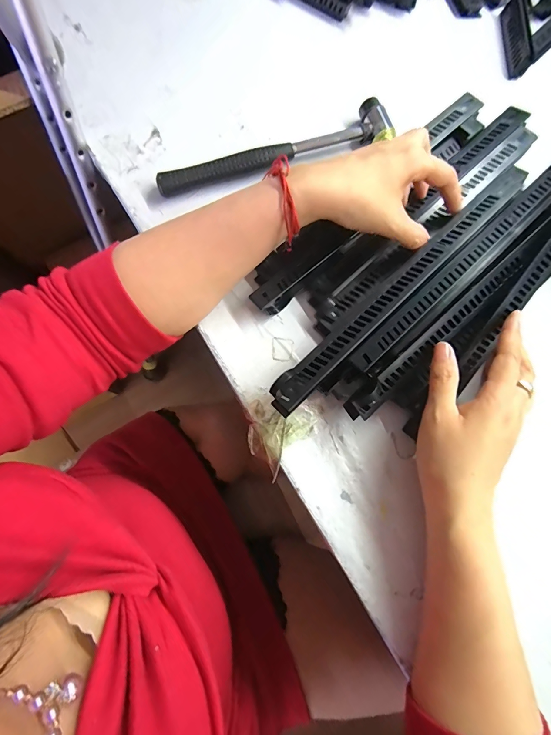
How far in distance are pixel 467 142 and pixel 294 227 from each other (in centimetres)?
22.4

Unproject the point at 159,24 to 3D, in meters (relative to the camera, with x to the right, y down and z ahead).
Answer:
(-0.137, -0.404, 0.410)

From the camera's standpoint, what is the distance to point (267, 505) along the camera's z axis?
0.55 meters

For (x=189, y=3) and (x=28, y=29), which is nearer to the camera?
(x=28, y=29)

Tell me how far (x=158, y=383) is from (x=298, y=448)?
856mm

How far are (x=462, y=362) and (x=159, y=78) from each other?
0.44m

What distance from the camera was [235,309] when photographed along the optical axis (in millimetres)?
320

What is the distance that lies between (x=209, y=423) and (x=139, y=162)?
33.5 centimetres

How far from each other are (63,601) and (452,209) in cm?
41.6

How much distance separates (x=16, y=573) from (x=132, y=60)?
493mm

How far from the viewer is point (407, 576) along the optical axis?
27.1 cm

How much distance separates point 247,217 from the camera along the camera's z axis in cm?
25.5

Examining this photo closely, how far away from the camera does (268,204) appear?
0.25 metres

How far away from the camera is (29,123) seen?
53.1cm

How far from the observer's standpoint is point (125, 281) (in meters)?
0.26

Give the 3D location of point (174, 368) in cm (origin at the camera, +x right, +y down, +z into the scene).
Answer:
(-31.0, 0.3, 106.5)

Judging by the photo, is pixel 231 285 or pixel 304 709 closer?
pixel 231 285

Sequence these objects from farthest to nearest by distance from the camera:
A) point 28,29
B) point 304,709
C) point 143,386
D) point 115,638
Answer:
point 143,386
point 304,709
point 28,29
point 115,638

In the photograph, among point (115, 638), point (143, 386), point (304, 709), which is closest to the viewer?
point (115, 638)

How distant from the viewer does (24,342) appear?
0.761 feet

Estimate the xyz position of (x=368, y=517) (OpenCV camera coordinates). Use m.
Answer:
(0.074, 0.119, 0.278)

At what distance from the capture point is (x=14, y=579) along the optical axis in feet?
0.60

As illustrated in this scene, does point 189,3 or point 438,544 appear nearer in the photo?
point 438,544
